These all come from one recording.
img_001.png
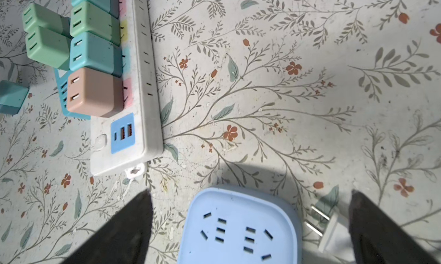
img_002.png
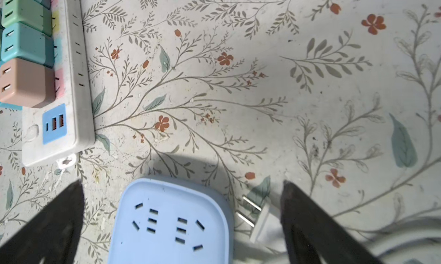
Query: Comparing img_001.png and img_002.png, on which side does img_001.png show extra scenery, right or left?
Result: left
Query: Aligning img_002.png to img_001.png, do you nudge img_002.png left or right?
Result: right
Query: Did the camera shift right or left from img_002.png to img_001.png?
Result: left
